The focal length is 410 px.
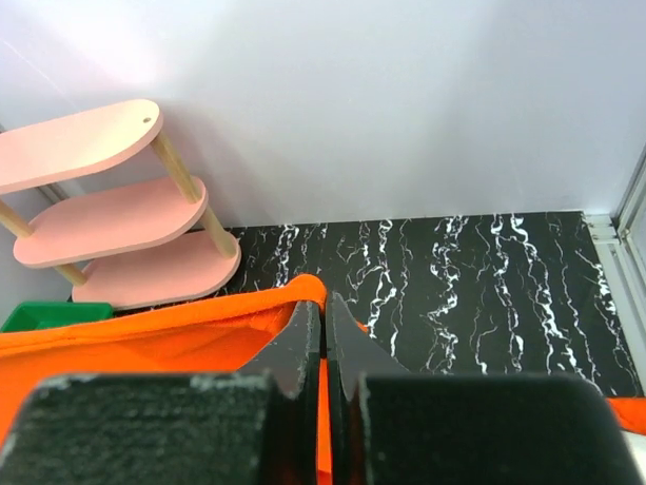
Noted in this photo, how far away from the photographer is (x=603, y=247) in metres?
0.72

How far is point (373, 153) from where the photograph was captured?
29.55 inches

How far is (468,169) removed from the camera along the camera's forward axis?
0.74 m

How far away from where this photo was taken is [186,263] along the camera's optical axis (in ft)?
2.94

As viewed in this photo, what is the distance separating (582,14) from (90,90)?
0.78 metres

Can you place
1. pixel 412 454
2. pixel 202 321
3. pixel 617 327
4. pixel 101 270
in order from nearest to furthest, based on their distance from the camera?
1. pixel 412 454
2. pixel 202 321
3. pixel 617 327
4. pixel 101 270

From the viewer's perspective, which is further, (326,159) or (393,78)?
(326,159)

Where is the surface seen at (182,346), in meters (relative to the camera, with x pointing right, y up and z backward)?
(-0.052, -0.038, -0.152)

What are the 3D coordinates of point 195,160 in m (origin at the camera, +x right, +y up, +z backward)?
(-0.254, 0.163, -0.828)

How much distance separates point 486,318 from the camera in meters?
0.68

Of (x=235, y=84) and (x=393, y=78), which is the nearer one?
(x=393, y=78)

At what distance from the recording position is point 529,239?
75.8 cm

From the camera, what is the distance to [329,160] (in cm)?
77.9

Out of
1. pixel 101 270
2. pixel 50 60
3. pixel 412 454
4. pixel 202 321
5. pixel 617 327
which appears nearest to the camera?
pixel 412 454

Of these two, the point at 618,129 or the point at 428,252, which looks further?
the point at 428,252

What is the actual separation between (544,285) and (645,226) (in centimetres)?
20.4

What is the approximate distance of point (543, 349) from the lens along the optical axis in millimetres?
624

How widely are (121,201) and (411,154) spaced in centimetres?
56.1

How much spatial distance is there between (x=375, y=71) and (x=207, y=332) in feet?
1.89

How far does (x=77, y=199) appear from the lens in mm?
850

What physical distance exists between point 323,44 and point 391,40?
0.10 meters

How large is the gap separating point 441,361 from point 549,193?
1.250 ft

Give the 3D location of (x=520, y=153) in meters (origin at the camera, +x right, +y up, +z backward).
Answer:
(0.339, 0.153, -0.702)
